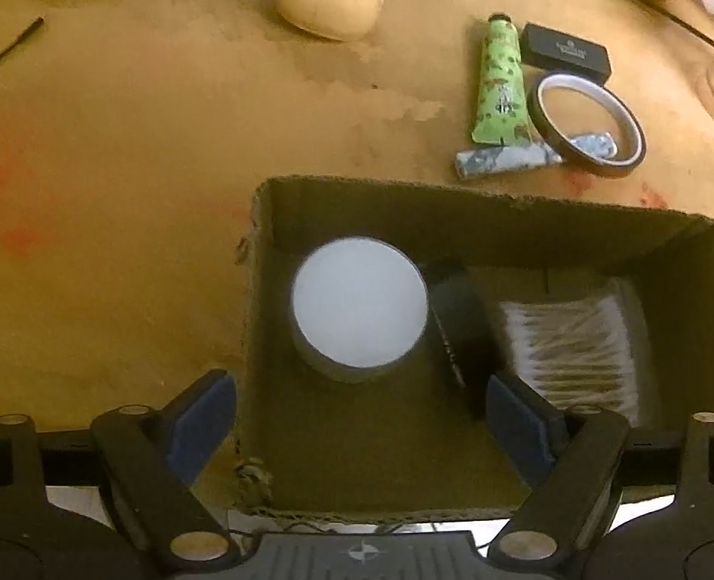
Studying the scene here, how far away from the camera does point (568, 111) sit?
0.330m

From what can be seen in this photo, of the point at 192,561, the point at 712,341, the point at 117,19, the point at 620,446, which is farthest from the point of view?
the point at 117,19

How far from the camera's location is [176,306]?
254mm

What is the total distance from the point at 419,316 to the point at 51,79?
10.48 inches

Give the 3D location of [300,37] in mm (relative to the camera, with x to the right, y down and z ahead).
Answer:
(-36, -156, 320)

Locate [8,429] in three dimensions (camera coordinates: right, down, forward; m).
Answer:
(-0.062, 0.026, 0.083)

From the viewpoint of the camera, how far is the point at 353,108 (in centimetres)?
30.7

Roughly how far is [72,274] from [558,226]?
0.234 meters

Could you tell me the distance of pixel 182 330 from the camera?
250 mm

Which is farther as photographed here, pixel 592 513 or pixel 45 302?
pixel 45 302

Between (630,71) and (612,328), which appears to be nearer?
(612,328)

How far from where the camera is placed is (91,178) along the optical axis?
0.884 ft

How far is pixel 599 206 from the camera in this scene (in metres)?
0.226

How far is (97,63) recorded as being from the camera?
295 mm

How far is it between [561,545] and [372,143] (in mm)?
264

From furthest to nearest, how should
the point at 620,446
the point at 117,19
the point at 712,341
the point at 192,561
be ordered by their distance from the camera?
the point at 117,19 → the point at 712,341 → the point at 620,446 → the point at 192,561

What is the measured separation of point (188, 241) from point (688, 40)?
439mm

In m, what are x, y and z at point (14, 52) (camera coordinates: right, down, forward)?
(-0.227, -0.152, 0.291)

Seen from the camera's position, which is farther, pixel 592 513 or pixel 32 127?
pixel 32 127

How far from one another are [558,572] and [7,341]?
0.263 m

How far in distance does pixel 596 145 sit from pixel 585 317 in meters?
0.117

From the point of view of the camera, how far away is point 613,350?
0.263m

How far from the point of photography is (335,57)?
1.044 feet
